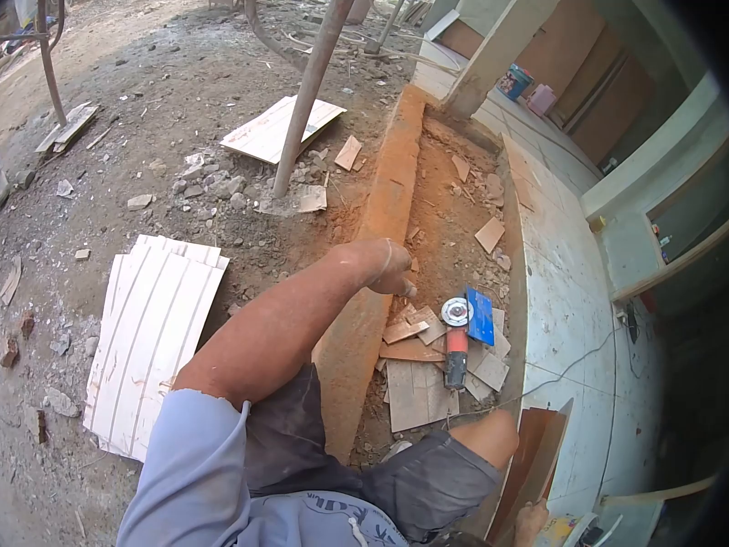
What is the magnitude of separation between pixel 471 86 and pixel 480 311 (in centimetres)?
120.9

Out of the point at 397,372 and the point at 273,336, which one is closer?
the point at 273,336

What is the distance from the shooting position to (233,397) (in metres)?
0.219

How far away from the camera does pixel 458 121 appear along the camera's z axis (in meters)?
1.384

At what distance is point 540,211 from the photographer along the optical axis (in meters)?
1.241

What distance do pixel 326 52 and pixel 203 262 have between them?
0.544m

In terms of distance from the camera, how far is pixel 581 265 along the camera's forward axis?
4.082ft

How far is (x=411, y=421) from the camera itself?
71.5 cm

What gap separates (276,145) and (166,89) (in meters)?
0.863

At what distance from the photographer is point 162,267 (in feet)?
1.774

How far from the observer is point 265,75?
120.1 cm

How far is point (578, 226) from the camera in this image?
58.24 inches

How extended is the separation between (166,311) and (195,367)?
41.8cm

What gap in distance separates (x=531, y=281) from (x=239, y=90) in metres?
1.583

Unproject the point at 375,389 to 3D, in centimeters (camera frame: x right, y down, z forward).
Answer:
(3.5, 31.4, 71.8)

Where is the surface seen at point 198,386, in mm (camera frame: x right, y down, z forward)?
(-143, 100, 200)

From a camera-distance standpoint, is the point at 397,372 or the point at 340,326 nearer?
the point at 340,326

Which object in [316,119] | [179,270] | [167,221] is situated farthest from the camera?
[316,119]

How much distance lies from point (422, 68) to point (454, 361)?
2032 millimetres

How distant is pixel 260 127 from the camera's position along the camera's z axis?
0.883 metres

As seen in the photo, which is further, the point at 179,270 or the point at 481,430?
the point at 179,270

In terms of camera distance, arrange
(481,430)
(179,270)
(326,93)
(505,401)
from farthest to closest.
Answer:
(326,93)
(505,401)
(179,270)
(481,430)

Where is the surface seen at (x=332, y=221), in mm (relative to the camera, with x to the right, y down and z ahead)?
(-100, -162, 866)
